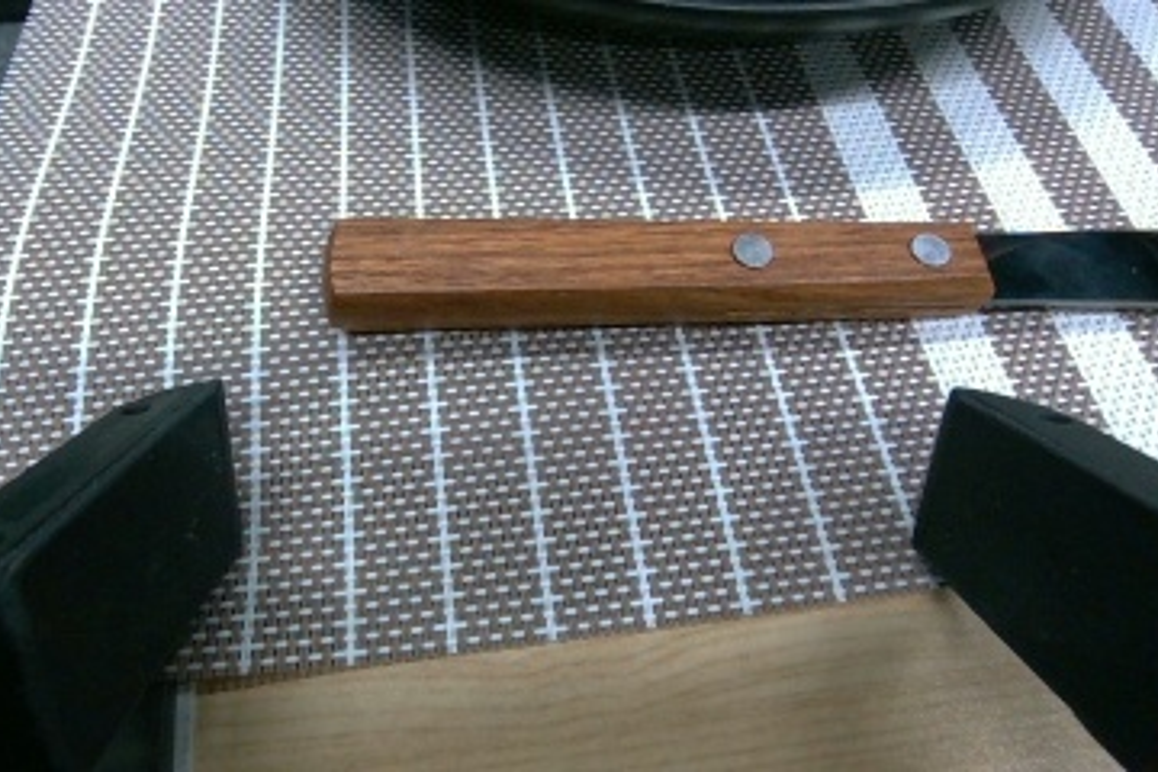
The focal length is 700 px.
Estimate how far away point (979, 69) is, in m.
0.136
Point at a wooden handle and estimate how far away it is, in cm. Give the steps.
Location: (422, 275)
Opposite edges: (326, 275), (985, 275)
Apparent size = 985 − 326 = 659 px
Physical size ≈ 9.7 cm
Depth = focal length × physical size / apparent size = 700 × 9.7 / 659 = 10.3 cm
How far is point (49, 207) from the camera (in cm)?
11.9
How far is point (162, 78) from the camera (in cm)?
13.3
